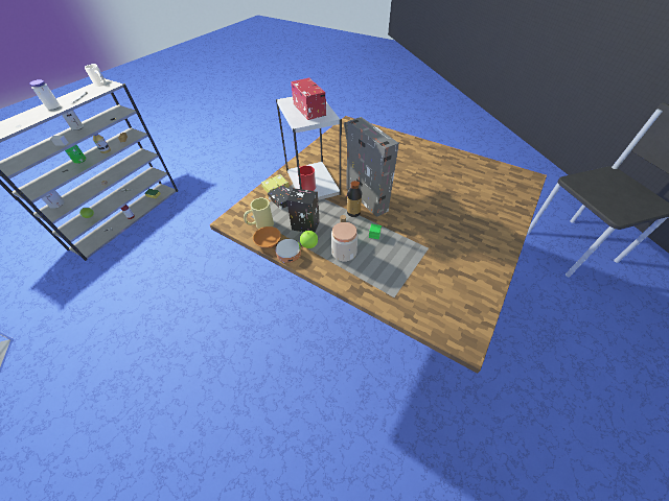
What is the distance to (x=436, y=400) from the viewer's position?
1513 millimetres

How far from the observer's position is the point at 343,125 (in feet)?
5.411

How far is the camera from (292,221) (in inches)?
44.37

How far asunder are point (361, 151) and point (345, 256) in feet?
1.227

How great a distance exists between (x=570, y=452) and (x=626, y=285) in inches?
45.16

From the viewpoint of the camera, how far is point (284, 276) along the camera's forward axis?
1998 mm

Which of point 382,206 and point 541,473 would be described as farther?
point 541,473

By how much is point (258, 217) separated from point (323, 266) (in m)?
0.293

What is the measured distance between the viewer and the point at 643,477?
131.0 centimetres

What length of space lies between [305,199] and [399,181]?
0.491 metres

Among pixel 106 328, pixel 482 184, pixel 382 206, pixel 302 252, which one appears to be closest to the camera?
pixel 302 252

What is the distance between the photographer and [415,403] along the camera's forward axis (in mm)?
1506

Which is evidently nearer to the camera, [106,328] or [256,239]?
[256,239]

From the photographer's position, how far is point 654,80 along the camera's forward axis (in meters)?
1.945

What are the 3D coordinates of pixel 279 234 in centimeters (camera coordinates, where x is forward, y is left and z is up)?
(111.9, 19.5, 5.8)

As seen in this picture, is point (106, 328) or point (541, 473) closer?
point (541, 473)

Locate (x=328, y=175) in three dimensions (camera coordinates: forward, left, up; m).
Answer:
(1.345, 0.025, 0.319)

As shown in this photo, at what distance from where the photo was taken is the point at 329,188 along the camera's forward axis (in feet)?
4.235

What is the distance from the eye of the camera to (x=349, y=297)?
3.193 ft

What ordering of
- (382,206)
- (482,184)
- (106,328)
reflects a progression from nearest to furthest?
(382,206), (482,184), (106,328)

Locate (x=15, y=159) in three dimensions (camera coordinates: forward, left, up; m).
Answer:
(1.704, 1.725, 0.494)

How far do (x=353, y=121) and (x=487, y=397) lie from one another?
1402 mm

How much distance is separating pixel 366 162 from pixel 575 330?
156.2 centimetres
